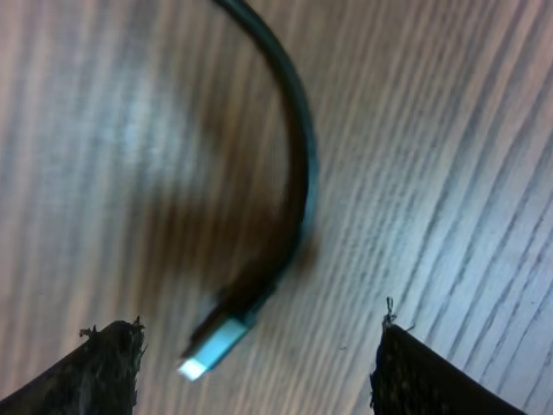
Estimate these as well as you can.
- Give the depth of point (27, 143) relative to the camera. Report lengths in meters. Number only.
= 0.099
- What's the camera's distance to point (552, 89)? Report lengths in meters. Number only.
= 0.110
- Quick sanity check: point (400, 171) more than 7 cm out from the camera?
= Yes.
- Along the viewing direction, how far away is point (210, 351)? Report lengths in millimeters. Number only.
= 120
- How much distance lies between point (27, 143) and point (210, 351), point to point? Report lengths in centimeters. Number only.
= 8.2
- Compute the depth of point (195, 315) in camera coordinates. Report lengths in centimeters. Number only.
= 12.0
